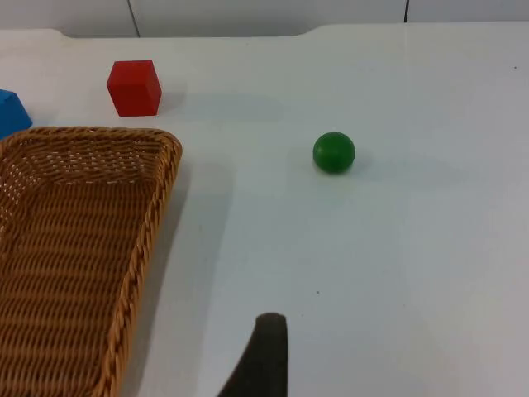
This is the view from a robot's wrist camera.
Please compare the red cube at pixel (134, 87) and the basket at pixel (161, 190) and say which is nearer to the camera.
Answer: The basket.
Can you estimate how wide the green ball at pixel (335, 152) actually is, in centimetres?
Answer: About 4.4 cm.
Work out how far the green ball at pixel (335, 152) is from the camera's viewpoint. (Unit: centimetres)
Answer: About 51.5 cm.
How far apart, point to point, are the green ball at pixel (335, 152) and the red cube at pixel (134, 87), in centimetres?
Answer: About 25.5 cm.
